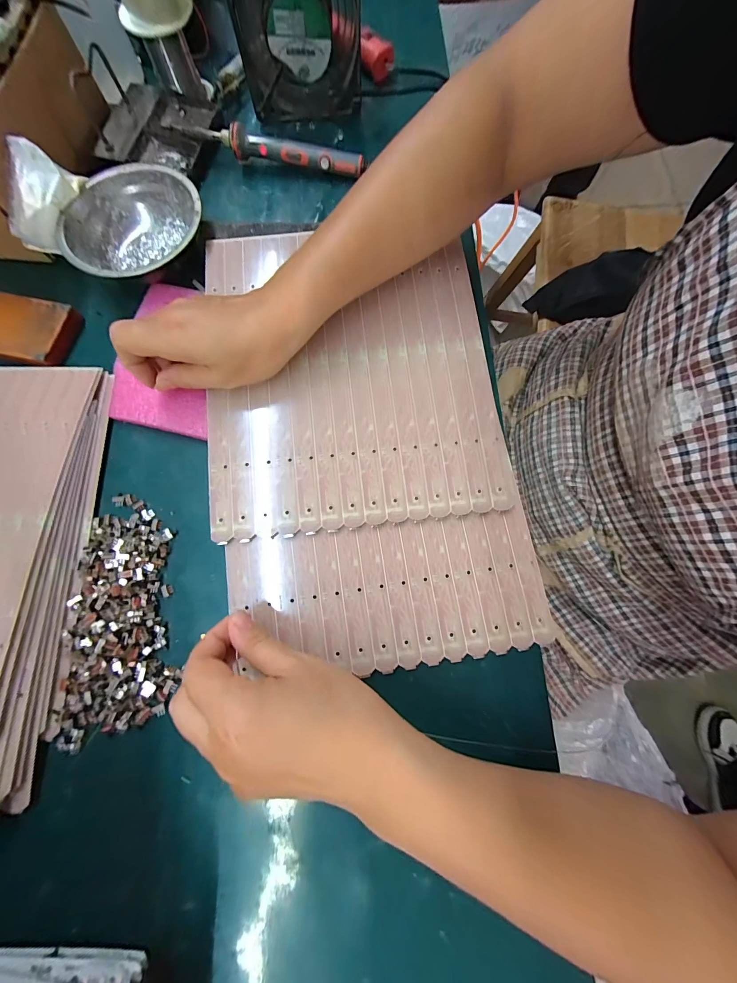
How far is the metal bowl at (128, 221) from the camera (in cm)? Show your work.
Edges: (58, 221), (201, 221)
Real span across the line of sight ≈ 13.6 cm
Span in pixels = 201 − 58 = 143 px
Focal length ≈ 330 px
Depth = focal length × real span ÷ span in pixels = 330 × 13.6 ÷ 143 = 31.4 cm
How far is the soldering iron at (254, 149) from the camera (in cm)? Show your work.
Edges: (172, 125), (363, 173)
Real span across the line of sight ≈ 20.7 cm
Span in pixels = √((363 − 172)² + (173 − 125)²) = 197 px
Depth = focal length × real span ÷ span in pixels = 330 × 20.7 ÷ 197 = 34.7 cm
